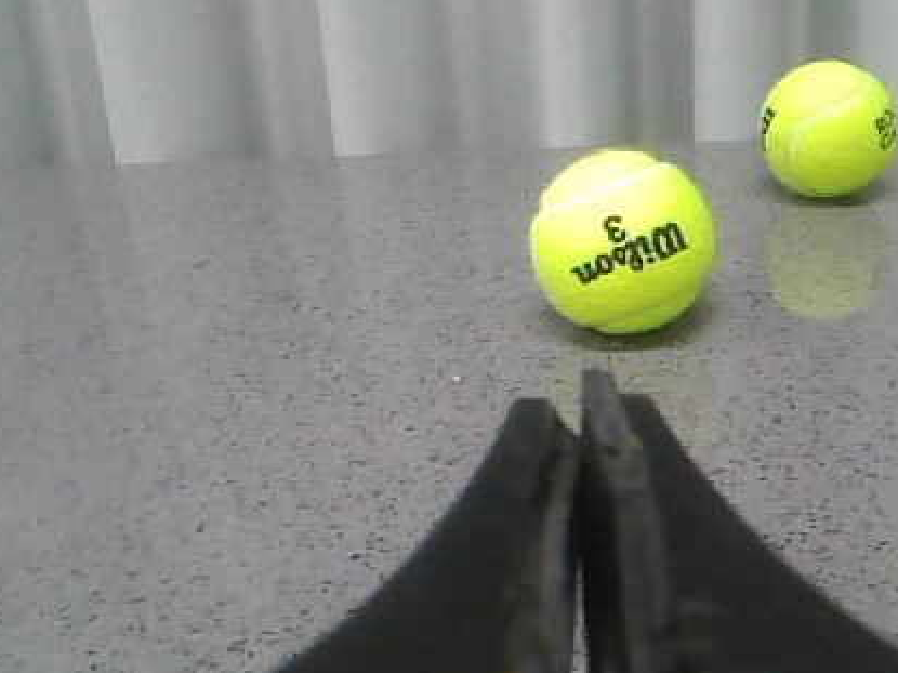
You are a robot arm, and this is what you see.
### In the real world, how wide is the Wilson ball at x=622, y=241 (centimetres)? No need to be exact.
Around 7 cm across.

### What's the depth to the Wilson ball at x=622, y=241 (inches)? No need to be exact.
Estimated at 14 in.

